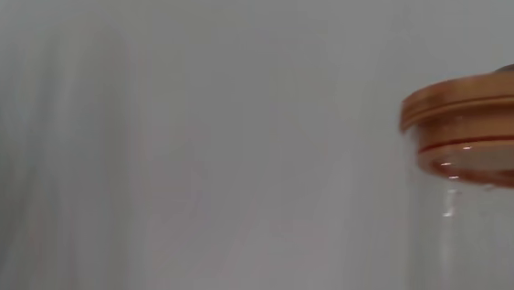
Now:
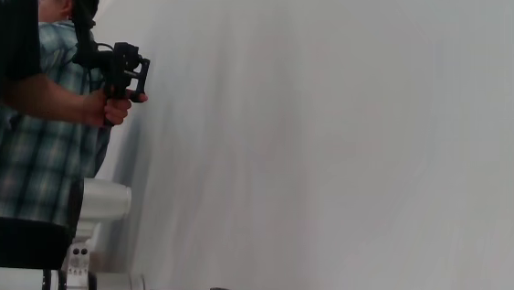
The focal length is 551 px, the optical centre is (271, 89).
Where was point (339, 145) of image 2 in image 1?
[164, 165]
